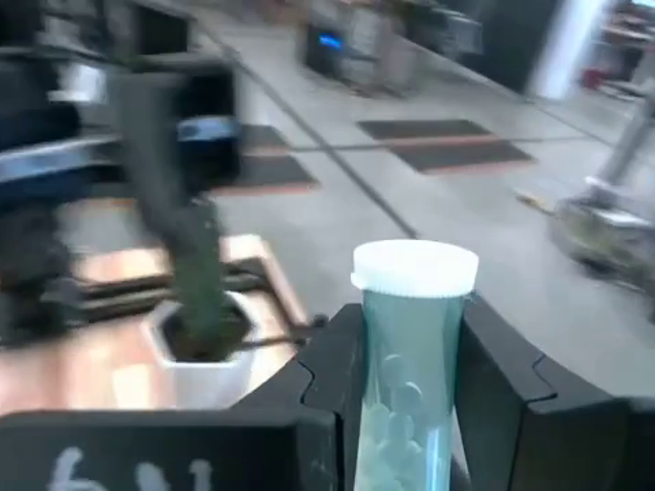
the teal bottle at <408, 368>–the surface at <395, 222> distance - 281cm
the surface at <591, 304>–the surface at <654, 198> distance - 146cm
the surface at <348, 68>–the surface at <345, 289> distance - 378cm
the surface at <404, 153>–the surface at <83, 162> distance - 374cm
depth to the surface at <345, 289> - 226cm
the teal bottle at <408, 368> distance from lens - 10cm
